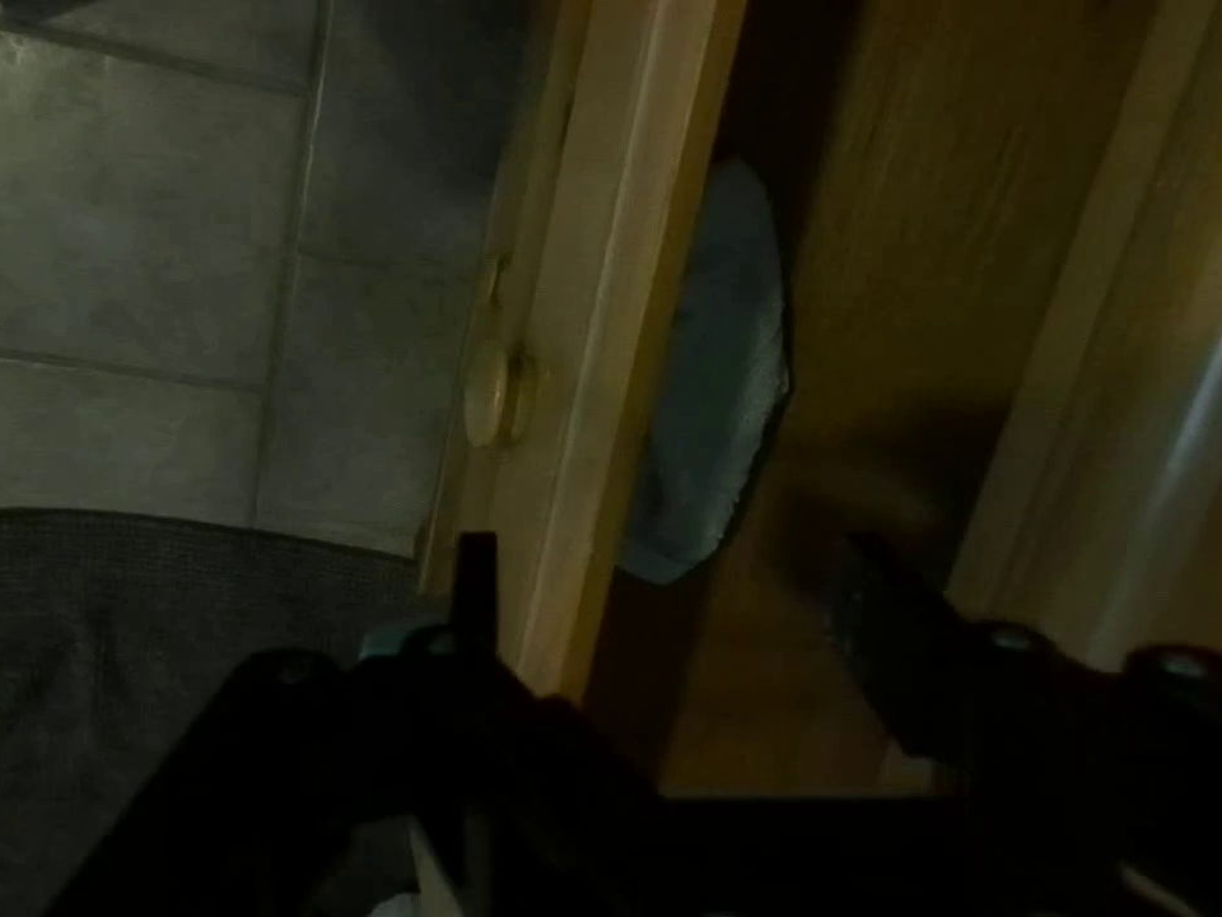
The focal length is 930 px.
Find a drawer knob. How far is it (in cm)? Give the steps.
Pixel: (498, 399)
Edge pixels: (498, 341), (498, 443)
Size in the image = 443 - 341 = 102 px
Physical size ~ 4.0 cm
Depth = focal length * physical size / size in the image = 930 * 4.0 / 102 = 36.5 cm
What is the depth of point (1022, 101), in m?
0.455
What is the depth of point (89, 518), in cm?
105.3
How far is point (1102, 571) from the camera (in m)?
0.237
